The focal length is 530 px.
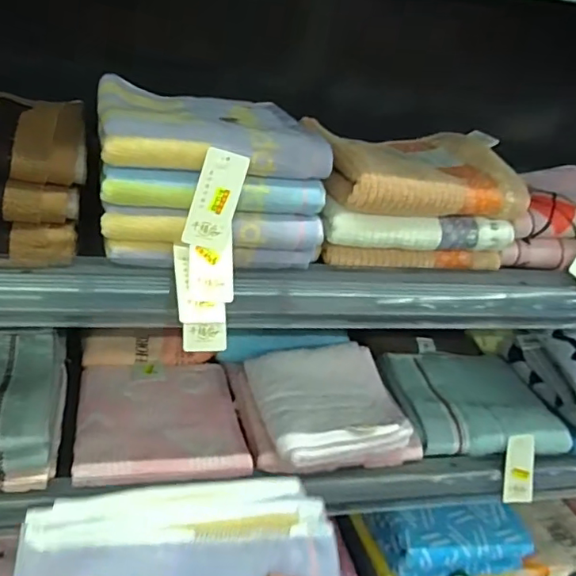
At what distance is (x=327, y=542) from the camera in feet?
1.163

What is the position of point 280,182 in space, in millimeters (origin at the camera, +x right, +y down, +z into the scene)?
(-8, -93, 456)

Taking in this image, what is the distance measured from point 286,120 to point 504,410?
46.1 centimetres

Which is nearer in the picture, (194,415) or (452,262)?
(452,262)

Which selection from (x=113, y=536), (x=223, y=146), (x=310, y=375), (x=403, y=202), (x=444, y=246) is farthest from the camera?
(x=310, y=375)

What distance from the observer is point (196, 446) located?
0.587m

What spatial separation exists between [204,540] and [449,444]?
1.393 feet

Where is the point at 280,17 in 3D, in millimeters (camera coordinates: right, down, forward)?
(-15, -502, 936)

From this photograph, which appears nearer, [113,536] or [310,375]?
[113,536]

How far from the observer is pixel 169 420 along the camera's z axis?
0.616 metres

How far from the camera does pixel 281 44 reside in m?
0.957

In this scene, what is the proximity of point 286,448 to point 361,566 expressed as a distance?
336mm

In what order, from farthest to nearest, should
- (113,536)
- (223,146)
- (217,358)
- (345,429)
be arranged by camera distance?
1. (217,358)
2. (345,429)
3. (223,146)
4. (113,536)

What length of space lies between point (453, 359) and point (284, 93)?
56.6 cm

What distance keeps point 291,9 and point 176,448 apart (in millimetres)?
769

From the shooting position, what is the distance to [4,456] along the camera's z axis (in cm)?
49.3

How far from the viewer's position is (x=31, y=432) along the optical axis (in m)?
0.497

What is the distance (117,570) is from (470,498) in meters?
0.634

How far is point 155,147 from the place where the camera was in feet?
1.273

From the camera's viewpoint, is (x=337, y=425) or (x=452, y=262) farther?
(x=337, y=425)

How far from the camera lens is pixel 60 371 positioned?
63.9cm

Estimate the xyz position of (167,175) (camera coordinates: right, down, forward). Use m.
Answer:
(-0.098, -0.091, 0.412)

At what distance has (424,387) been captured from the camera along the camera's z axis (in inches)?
29.27
